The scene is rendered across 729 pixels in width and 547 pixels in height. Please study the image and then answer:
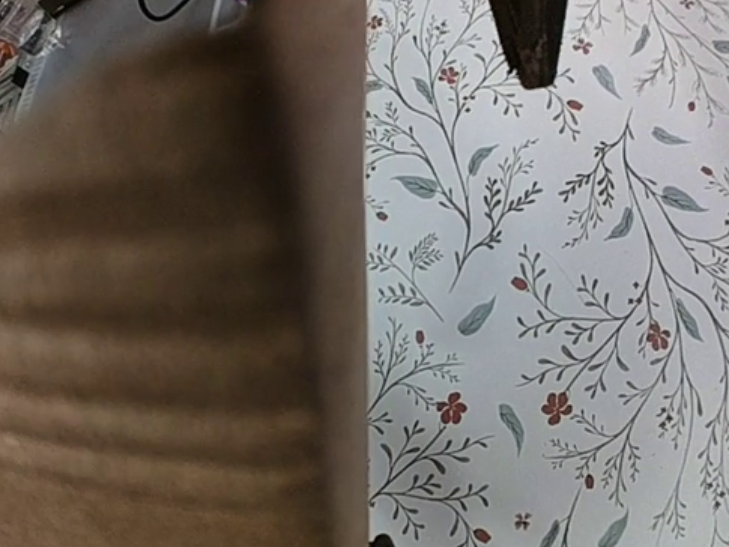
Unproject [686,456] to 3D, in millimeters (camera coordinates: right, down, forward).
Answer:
(185, 102, 241)

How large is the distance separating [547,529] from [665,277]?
0.539 ft

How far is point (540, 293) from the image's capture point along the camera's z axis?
29.8 cm

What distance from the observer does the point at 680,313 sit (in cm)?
26.4

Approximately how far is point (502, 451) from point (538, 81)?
0.232 meters

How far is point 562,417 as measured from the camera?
27.4cm

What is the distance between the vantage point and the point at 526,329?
0.296 m

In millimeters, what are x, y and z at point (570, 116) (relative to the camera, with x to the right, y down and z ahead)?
(140, -107, 320)

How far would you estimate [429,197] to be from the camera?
34.1 cm

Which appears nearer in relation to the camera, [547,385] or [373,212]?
[547,385]

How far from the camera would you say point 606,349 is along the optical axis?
0.903ft

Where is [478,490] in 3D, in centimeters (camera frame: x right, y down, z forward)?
(6.8, 12.8, 27.9)

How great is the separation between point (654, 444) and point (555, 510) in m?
0.069

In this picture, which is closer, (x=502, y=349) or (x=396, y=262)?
(x=502, y=349)

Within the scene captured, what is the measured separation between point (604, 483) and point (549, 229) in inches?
6.19

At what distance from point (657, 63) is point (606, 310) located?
18.6 centimetres

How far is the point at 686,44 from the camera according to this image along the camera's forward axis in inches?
11.87

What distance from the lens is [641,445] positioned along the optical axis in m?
0.253

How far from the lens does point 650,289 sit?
27.5cm

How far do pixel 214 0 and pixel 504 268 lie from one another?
1.396ft

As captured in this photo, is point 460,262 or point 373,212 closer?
point 460,262
